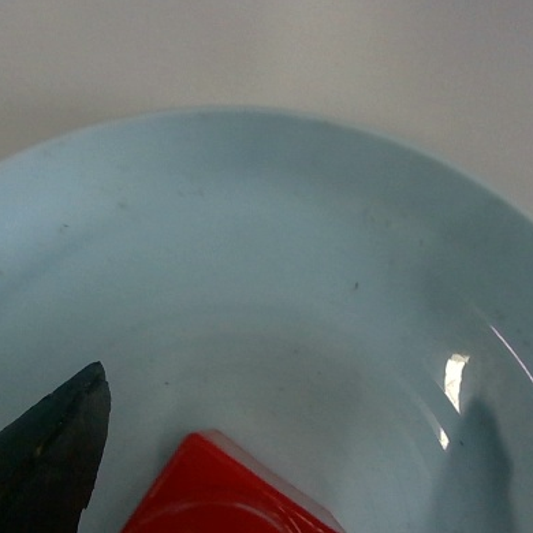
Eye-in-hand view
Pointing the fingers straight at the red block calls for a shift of 2.1 cm left and 1.2 cm down.
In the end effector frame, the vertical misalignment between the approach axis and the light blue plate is 0.3 cm up.
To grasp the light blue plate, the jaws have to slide left.
